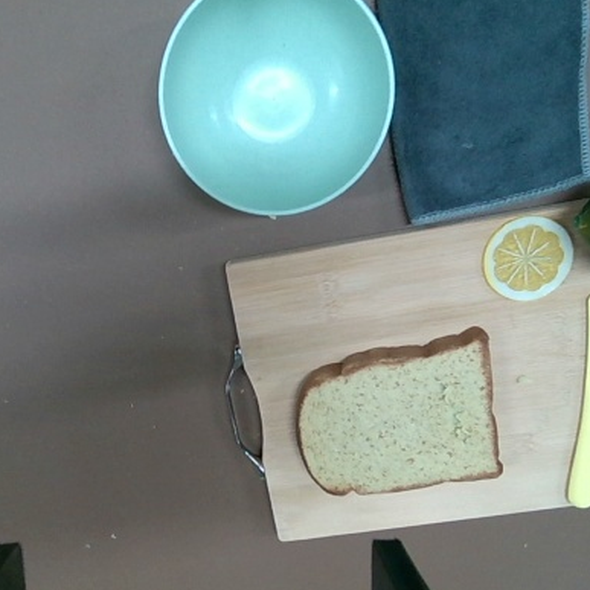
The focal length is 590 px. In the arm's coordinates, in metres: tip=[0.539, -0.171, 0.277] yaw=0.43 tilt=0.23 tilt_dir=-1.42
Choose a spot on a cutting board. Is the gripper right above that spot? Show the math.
Cutting board: at (387, 304)
Going straight down, the gripper lands at: (243, 292)
Gap right in the picture ≈ 0.101 m
Gap up in the picture ≈ -0.008 m
Picture right, in the arm's axes = (cos(yaw), sin(yaw)) = (cos(0.43), sin(0.43)) = (0.909, 0.417)
Picture up, in the arm's axes = (-sin(yaw), cos(yaw)) = (-0.417, 0.909)
Move = gap right × picture right + gap up × picture up = 0.101 × (0.909, 0.417) + (-0.008) × (-0.417, 0.909) = (0.095, 0.035) m
New position = tip + move = (0.539, -0.171) + (0.095, 0.035) = (0.634, -0.136) m
Length of the move = √(0.095² + 0.035²) = 0.101 m
Lined up (within 0.02 m)? 0.101 ≥ 0.02, so no
